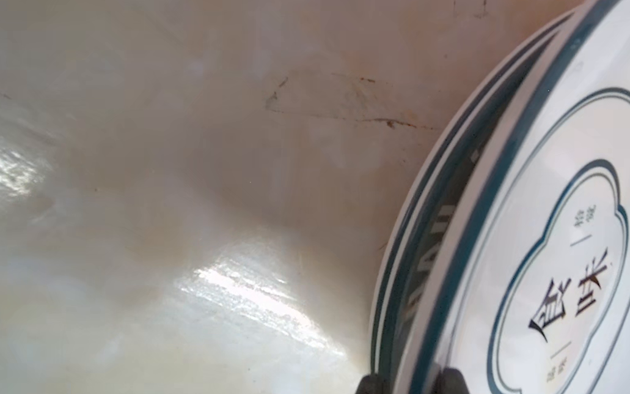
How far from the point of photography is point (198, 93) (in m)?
0.109

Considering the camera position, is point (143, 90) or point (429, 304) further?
point (143, 90)

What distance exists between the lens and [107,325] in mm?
125

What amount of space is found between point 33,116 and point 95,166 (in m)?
0.015

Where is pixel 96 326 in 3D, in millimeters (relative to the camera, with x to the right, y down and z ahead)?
(-54, 31, 124)

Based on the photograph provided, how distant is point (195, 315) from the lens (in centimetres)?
13.1

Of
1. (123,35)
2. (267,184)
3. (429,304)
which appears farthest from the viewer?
(267,184)

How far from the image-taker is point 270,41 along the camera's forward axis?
0.355 ft

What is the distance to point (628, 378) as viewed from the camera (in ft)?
0.589

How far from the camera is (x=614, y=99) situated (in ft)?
0.361

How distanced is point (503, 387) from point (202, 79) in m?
0.138

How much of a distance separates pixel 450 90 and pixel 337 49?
0.129 feet

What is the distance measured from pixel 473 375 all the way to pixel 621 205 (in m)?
0.082

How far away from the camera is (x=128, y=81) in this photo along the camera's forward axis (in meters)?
0.105

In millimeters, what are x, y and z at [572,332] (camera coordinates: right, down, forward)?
(105, 52, 153)

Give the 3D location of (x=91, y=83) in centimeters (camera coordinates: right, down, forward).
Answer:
(-4.8, -2.4, 10.4)

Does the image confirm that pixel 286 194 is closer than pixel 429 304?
No

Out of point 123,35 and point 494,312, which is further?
point 494,312

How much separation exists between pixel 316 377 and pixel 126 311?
64 mm

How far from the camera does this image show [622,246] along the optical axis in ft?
0.477

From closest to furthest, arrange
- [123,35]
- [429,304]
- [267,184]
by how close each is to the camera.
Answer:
[429,304]
[123,35]
[267,184]

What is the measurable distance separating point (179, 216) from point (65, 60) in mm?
41

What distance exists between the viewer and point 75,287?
0.391 ft
